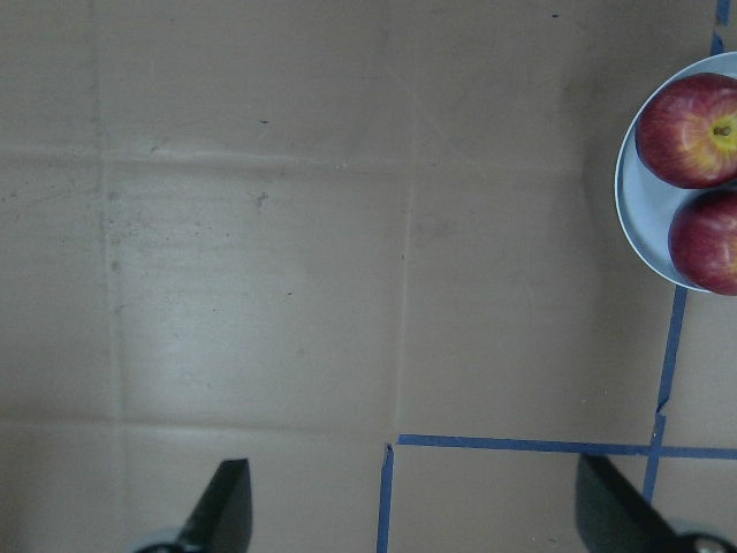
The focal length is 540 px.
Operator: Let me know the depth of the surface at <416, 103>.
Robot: 420 millimeters
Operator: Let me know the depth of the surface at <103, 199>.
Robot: 437 millimeters
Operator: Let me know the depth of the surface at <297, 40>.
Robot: 412 millimeters
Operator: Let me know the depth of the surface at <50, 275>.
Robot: 450 millimeters
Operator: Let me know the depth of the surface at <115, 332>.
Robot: 459 millimeters
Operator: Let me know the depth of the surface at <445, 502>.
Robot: 487 millimeters
